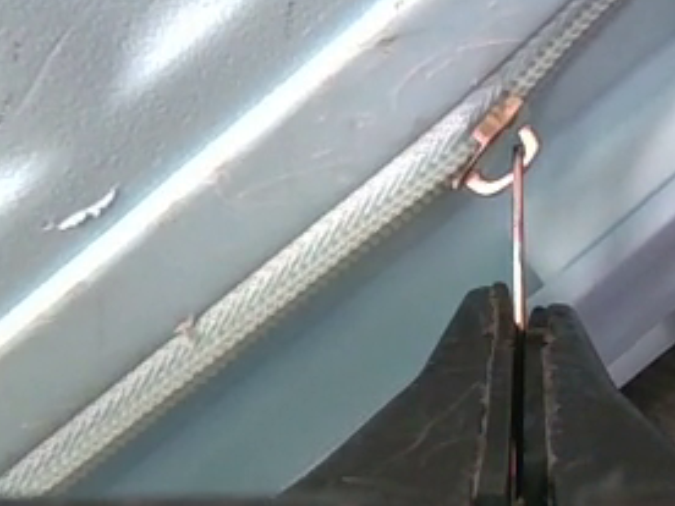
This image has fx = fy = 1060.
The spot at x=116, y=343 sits 137 mm from the camera.
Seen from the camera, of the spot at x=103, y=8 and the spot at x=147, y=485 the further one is the spot at x=147, y=485.
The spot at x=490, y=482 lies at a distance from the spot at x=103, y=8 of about 62 mm.
